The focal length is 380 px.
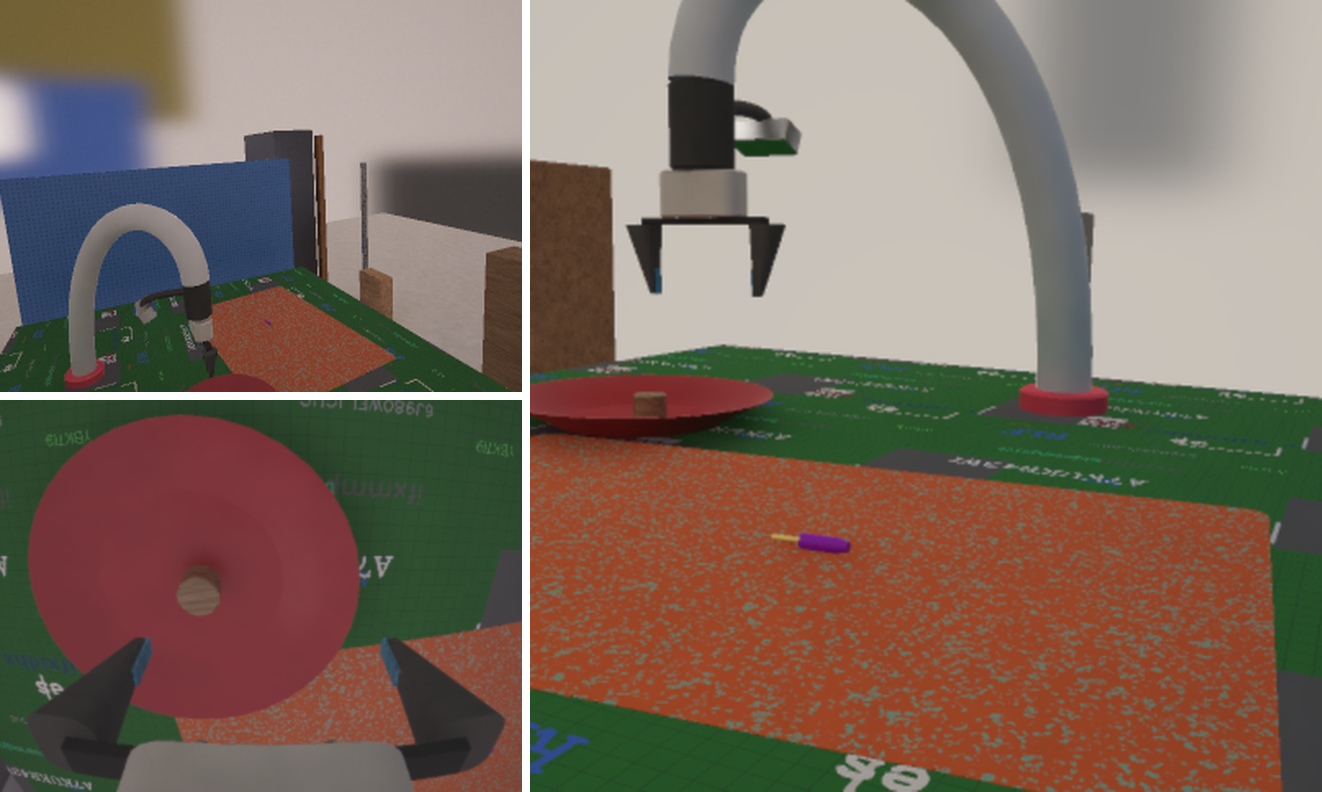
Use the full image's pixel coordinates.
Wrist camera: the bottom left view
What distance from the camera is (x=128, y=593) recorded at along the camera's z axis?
27.1cm

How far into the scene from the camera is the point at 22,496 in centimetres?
23.7

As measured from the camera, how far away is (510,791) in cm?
45.9

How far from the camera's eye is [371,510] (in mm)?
248

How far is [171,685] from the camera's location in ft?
0.991

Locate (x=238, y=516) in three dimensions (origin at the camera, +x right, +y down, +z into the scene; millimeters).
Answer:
(-15, -52, 245)

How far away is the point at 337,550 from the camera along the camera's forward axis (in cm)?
24.0

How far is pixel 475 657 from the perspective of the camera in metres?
0.316

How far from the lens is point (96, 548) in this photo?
25.2 centimetres

